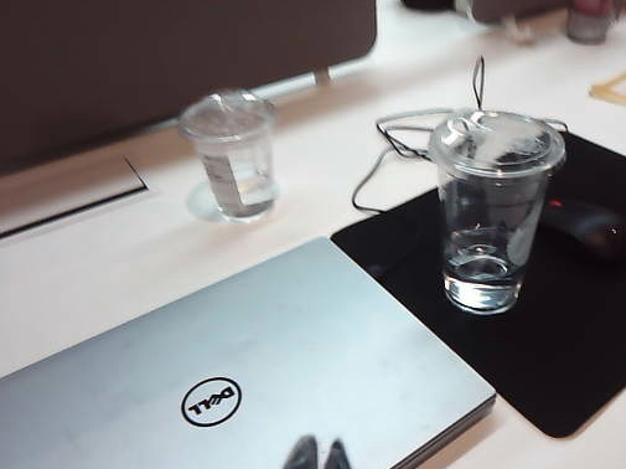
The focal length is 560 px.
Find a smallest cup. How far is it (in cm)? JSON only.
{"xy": [227, 124], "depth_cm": 53.5}
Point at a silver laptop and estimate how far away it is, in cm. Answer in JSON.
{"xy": [161, 424], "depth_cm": 37.4}
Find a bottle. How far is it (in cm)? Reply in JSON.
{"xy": [594, 6], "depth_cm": 93.5}
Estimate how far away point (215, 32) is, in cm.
73.0
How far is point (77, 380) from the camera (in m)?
0.406
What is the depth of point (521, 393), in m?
0.405
